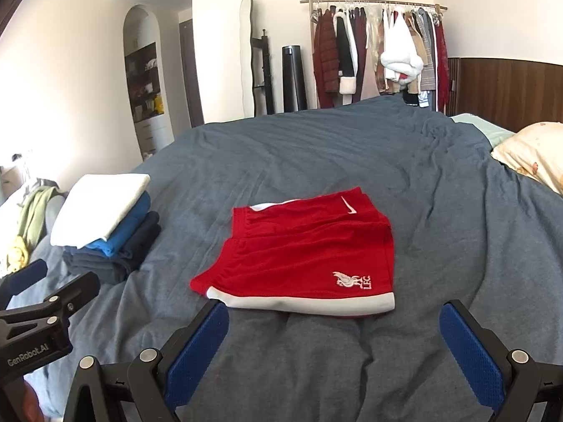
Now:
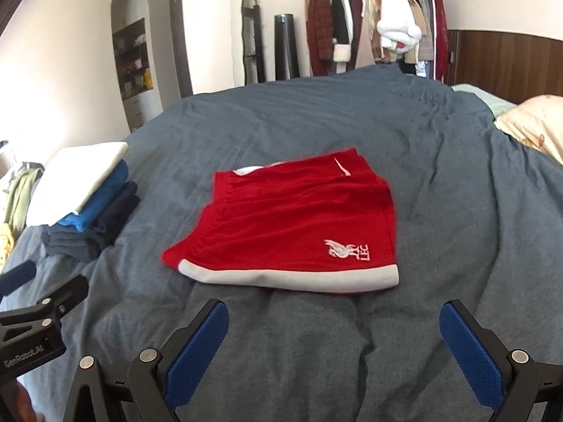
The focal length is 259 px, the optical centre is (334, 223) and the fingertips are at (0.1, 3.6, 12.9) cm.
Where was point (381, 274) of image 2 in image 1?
[380, 300]
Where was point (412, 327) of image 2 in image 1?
[405, 344]
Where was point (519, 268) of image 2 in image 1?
[502, 293]
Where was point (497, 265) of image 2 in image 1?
[481, 292]
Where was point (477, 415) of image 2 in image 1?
[459, 415]
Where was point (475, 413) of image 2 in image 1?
[457, 413]
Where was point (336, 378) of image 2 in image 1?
[342, 383]
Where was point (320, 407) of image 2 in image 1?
[328, 408]
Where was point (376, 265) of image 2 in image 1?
[376, 293]
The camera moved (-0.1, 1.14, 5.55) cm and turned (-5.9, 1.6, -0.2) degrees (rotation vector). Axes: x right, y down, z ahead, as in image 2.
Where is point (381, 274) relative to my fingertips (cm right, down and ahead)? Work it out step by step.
Match in image 1: (380, 300)
Lens distortion: too large to triangulate
Depth ~ 25.5 cm
Right of the camera ~ 4.8 cm
Down from the camera ~ 5.1 cm
From the fingertips = (right, down, depth) - fingertips = (4.8, 5.1, 25.5) - (0.1, 3.6, 12.9) = (4.7, 1.5, 12.6) cm
Would closing now pinch that exact spot? no
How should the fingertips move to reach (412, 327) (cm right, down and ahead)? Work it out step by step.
Match in image 1: (405, 344)
Lens distortion: too large to triangulate
Depth ~ 22.1 cm
Right of the camera ~ 7.3 cm
Down from the camera ~ 9.8 cm
From the fingertips = (right, down, depth) - fingertips = (7.3, 9.8, 22.1) - (0.1, 3.6, 12.9) = (7.2, 6.2, 9.2) cm
Would closing now pinch that exact spot? no
